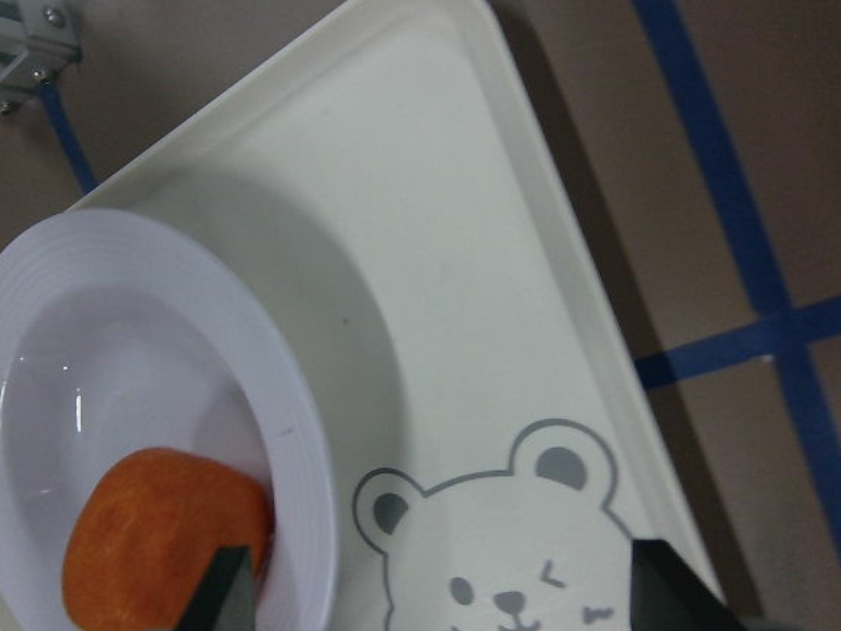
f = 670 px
For the TCP to aim directly at the plate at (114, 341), the required in-plane correction is 129 mm left and 34 mm up.
Projected onto the approach axis, the distance from the fingertips to the plate comes to 132 mm.
Compared with the jaws, the tray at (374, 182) is off to the left.
To bring the jaws onto the tray vertically in the wrist view, the gripper should travel 97 mm up.
